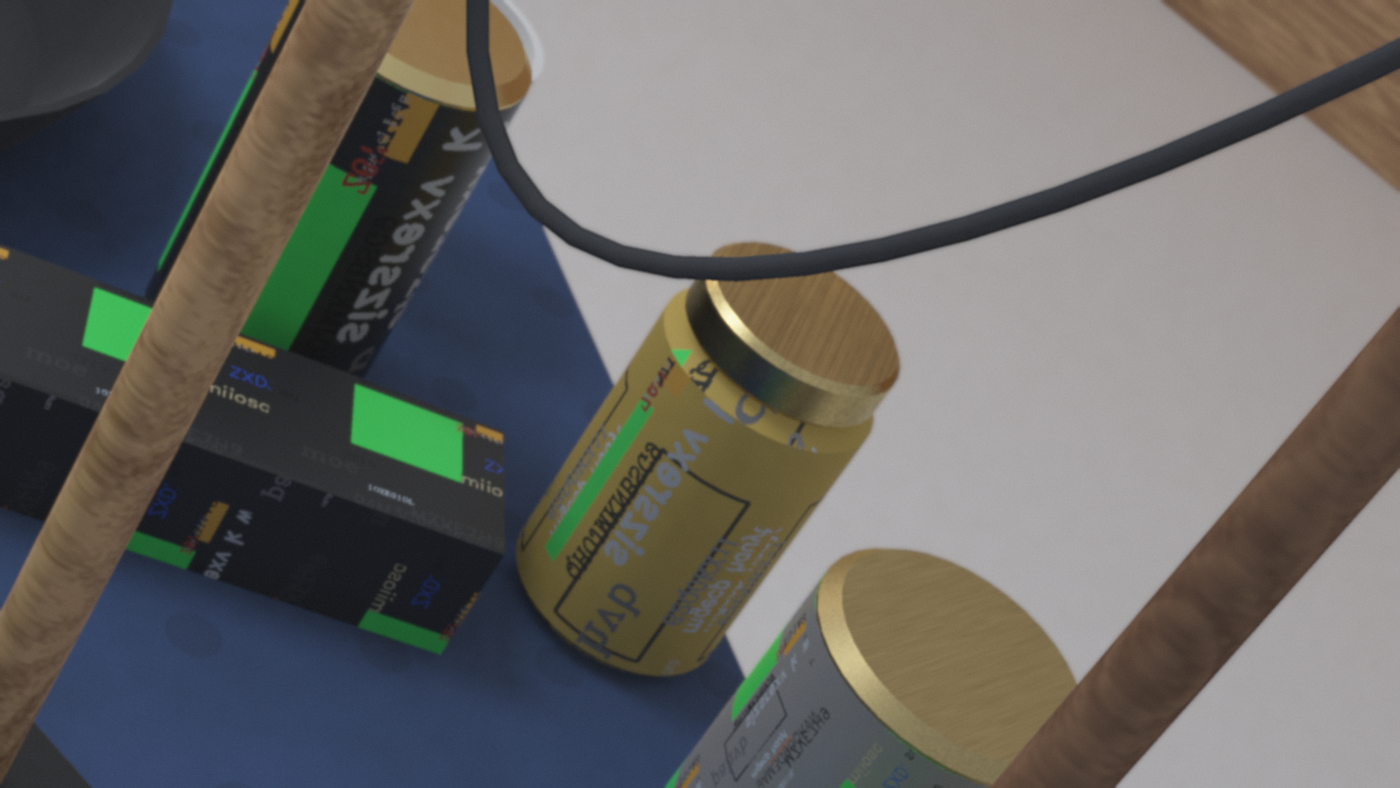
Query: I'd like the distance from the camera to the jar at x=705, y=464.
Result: The distance between the lens and the jar at x=705, y=464 is 65.5 centimetres.
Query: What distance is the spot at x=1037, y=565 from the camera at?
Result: From the viewpoint of this photo, the spot at x=1037, y=565 is 209.1 centimetres away.
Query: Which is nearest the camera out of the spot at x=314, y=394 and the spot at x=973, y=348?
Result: Comparing how far the spot at x=314, y=394 and the spot at x=973, y=348 are from the camera, the nearer is the spot at x=314, y=394.
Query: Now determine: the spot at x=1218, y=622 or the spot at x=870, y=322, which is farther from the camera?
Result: Of the spot at x=1218, y=622 and the spot at x=870, y=322, the one with the larger depth is the spot at x=870, y=322.
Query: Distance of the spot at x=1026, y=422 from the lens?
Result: From where the picture was taken, the spot at x=1026, y=422 is about 226.2 centimetres away.
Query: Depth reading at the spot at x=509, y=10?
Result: The camera's distance to the spot at x=509, y=10 comes out to 77.2 centimetres.
